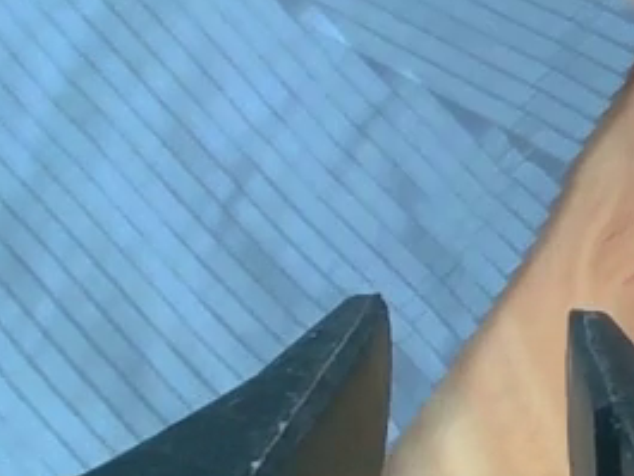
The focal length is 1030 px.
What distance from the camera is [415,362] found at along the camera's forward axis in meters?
0.27

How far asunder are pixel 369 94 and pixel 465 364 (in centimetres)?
7.4

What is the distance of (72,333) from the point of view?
11.06 inches

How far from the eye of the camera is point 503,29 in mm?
257

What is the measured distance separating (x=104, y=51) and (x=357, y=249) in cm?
8.3

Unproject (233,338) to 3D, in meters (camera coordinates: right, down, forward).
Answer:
(-0.020, 0.026, 0.275)

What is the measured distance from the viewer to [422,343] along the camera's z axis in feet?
0.87

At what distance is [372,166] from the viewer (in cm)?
26.6

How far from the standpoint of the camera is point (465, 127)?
26.0cm

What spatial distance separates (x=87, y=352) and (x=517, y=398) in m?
0.11

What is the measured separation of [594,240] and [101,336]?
129 mm

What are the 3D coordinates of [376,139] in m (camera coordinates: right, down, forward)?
(0.016, -0.025, 0.265)

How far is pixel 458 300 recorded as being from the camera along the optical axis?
263 millimetres

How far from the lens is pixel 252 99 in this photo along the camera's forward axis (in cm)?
27.0

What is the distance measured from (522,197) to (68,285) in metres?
0.12

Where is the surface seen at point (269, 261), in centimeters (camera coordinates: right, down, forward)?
(-1.1, 0.6, 27.2)

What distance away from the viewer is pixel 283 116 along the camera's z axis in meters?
0.27

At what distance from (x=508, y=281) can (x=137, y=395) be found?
0.10 m
